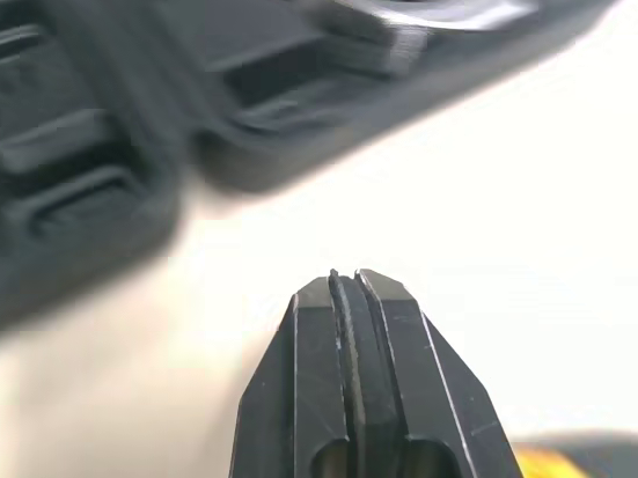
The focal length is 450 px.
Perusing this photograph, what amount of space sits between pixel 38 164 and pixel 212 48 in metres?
0.06

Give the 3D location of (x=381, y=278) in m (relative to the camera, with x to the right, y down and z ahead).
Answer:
(0.012, 0.008, 0.091)

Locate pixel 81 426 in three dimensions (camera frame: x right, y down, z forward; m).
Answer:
(-0.050, 0.040, 0.095)

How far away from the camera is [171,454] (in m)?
0.09

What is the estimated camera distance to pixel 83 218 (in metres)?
0.11

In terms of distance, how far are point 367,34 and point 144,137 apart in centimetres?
7.6

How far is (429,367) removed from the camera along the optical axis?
0.07 m

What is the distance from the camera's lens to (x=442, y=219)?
13.3cm

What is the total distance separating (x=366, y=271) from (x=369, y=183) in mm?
43

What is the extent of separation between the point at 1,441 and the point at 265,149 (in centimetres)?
8.4

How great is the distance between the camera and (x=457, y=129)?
0.15m

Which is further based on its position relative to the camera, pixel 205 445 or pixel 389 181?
pixel 389 181

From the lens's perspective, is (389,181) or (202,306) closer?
(202,306)

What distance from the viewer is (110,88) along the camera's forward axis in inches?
4.51

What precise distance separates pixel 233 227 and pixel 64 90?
57 millimetres

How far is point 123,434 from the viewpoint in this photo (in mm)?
95

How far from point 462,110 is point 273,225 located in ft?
0.26

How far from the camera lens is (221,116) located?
118 mm

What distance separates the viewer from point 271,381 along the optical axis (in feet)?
0.21

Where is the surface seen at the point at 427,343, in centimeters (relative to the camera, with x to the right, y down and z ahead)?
(1.6, 1.6, 6.9)

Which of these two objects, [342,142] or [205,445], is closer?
[205,445]
